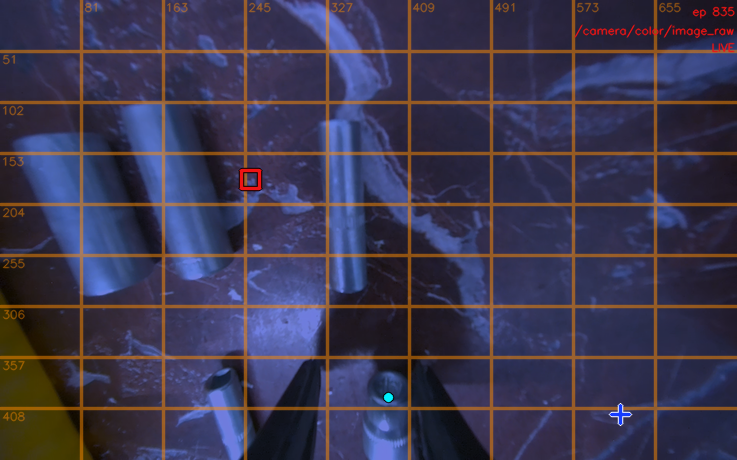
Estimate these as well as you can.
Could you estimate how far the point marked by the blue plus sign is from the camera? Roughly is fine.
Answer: About 9 centimeters
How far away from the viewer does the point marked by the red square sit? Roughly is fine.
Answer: About 9 centimeters
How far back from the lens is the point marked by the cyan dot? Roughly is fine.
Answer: About 9 centimeters
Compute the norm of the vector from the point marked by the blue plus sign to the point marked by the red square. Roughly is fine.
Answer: About 15 centimeters
